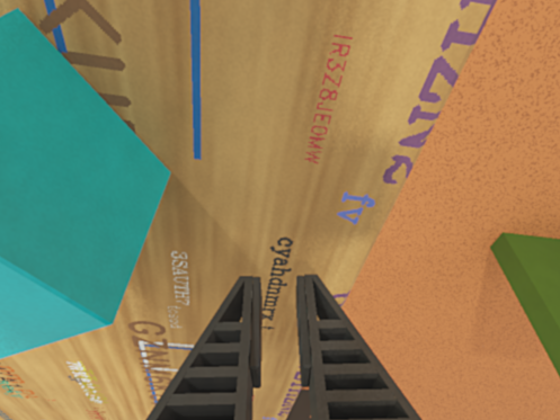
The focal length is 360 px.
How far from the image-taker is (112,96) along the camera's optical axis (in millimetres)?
79

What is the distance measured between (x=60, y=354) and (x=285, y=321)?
0.370 feet

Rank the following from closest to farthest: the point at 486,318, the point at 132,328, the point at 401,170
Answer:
1. the point at 401,170
2. the point at 132,328
3. the point at 486,318

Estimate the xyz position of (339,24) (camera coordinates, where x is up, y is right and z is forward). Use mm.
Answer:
(35, 11, 68)

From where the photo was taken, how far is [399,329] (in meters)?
1.676

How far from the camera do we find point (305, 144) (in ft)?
0.285

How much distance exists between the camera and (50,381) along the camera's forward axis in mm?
194

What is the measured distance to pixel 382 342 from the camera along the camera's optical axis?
1.772 metres

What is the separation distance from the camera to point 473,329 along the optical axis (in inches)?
65.53

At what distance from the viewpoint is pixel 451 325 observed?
164.6 cm

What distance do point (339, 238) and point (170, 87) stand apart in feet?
0.210

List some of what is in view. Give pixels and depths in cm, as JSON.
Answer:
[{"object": "cube", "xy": [58, 195], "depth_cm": 6.1}]

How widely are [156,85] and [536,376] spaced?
2.623 meters

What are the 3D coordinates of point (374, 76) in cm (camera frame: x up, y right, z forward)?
(2.8, 2.0, 7.5)

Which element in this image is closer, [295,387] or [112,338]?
[112,338]

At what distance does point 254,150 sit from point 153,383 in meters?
0.164

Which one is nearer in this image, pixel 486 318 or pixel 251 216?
pixel 251 216

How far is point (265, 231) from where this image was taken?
10.8 centimetres
